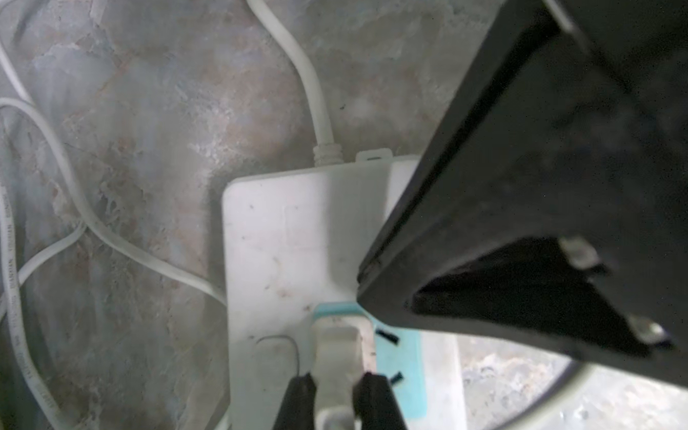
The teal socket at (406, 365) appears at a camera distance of 114 millimeters.
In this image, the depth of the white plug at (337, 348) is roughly 102 millimeters.
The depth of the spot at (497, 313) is 86 millimeters.
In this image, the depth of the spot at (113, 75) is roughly 167 millimeters.
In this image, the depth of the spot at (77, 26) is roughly 172 millimeters.
